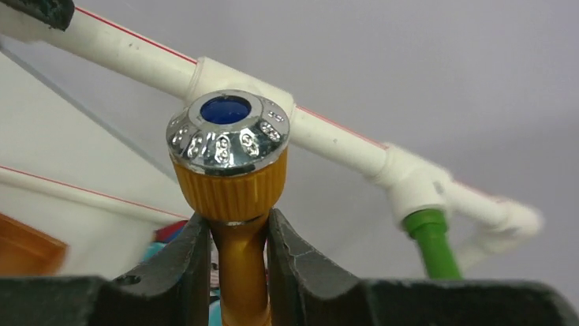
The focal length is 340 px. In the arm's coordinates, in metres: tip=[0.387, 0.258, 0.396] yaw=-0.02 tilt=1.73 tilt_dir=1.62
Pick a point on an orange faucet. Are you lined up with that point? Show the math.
Orange faucet: at (231, 167)
Where the gripper would land if lowered straight down: below the picture
Error right in the picture ≈ -0.022 m
Error up in the picture ≈ -0.027 m, ignoring height (the point only appears above the landing spot because of the viewpoint)
Picture right, in the arm's axes = (cos(yaw), sin(yaw)) = (cos(-0.02), sin(-0.02)) = (1.000, -0.020)
Picture up, in the arm's axes = (-sin(yaw), cos(yaw)) = (0.020, 1.000)
Move = error right · picture right + error up · picture up = -0.022 · (1.000, -0.020) + (-0.027) · (0.020, 1.000) = (-0.023, -0.027) m
Goal = tip + move = (0.387, 0.258) + (-0.023, -0.027) = (0.364, 0.231) m
Length of the move = √((-0.023)² + (-0.027)²) = 0.035 m
Lined up (within 0.02 m)? 0.035 ≥ 0.02, so no
